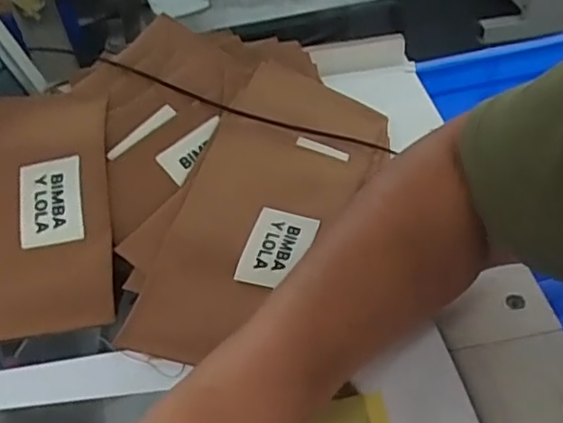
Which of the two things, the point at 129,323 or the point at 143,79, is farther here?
the point at 143,79

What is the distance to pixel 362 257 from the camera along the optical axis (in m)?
0.315

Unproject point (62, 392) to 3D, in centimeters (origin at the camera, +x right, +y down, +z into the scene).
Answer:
(-12.4, 10.3, 36.5)

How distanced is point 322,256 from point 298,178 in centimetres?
12.8

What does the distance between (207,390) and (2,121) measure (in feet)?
0.953

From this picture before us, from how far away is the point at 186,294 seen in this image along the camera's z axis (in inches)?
15.56

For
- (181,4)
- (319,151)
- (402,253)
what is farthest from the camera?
(181,4)

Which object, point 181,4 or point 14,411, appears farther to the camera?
point 181,4

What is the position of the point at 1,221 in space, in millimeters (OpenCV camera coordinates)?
(-188, 7, 436)

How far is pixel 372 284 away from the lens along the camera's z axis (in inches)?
12.18

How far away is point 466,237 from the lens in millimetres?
334

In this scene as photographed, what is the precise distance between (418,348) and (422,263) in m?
0.068

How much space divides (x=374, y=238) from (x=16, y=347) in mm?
230

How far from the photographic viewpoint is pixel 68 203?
1.421 ft

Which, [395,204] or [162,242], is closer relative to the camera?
[395,204]

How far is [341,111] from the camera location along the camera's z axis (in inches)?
19.64

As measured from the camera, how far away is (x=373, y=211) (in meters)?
0.330

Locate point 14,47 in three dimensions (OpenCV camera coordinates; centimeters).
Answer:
(-21.1, -13.0, 51.6)

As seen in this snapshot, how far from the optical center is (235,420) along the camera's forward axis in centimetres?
26.1

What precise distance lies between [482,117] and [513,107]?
0.023 meters

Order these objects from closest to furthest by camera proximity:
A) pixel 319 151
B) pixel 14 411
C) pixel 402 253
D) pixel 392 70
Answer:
pixel 402 253
pixel 14 411
pixel 319 151
pixel 392 70

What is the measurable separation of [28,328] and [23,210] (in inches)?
3.26

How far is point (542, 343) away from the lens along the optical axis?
374 mm
